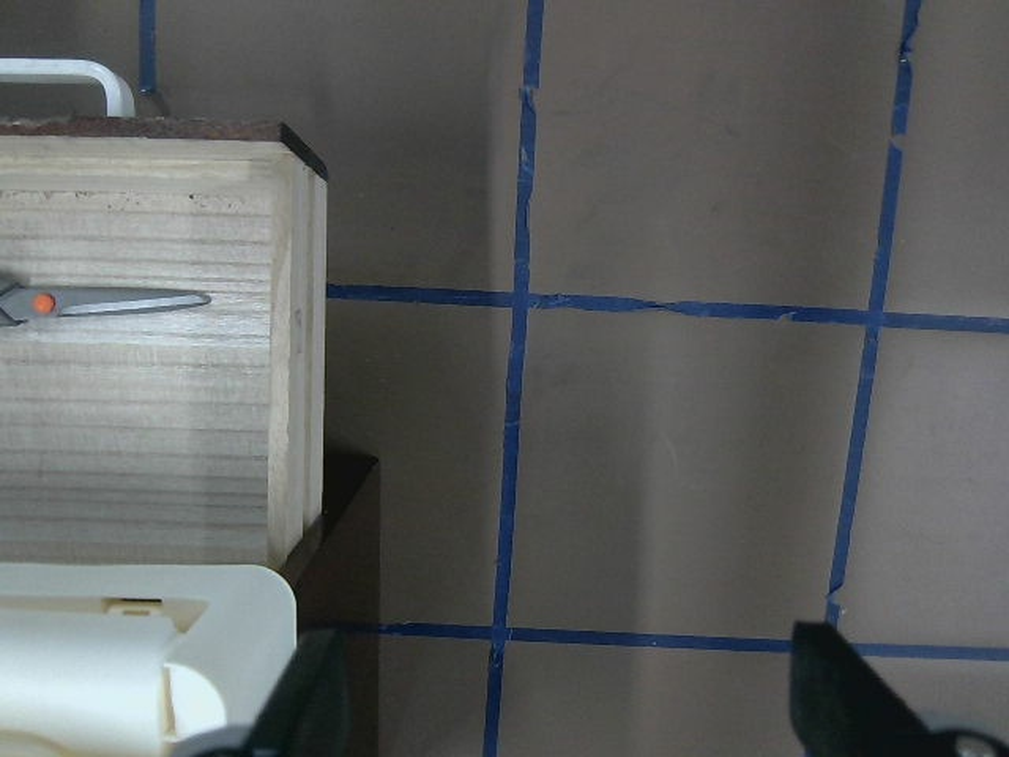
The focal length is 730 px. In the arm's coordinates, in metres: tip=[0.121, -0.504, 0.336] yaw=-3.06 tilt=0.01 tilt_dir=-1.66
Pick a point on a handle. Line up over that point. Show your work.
Handle: pixel (16, 70)
Where the gripper would land: (526, 411)
Offset right in the image ~ -0.233 m
Offset up in the image ~ 0.186 m
Image right, in the arm's axes = (cos(yaw), sin(yaw)) = (cos(-3.06), sin(-3.06)) = (-0.997, -0.082)
Image up, in the arm's axes = (-sin(yaw), cos(yaw)) = (0.082, -0.997)
Move = offset right * image right + offset up * image up = -0.233 * (-0.997, -0.082) + 0.186 * (0.082, -0.997) = (0.248, -0.166) m
Target = tip + move = (0.121, -0.504) + (0.248, -0.166) = (0.369, -0.670) m
Distance to move = sqrt(0.248**2 + (-0.166)**2) = 0.298 m
Lined up to begin with (within 0.02 m)? 0.298 >= 0.02, so no
